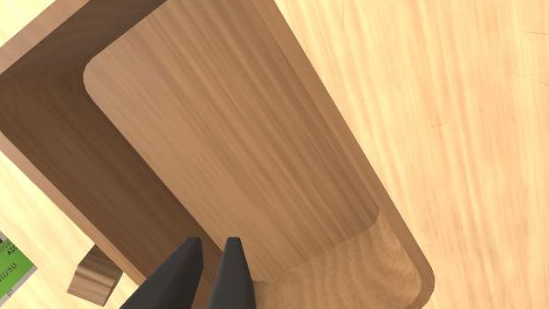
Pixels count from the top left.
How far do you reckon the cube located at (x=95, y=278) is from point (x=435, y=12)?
~10.3 inches
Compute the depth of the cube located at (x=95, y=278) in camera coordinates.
It's roughly 8.5 inches from the lens.
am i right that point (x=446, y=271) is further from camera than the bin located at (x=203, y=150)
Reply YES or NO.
YES
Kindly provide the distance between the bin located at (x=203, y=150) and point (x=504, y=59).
7.3 inches
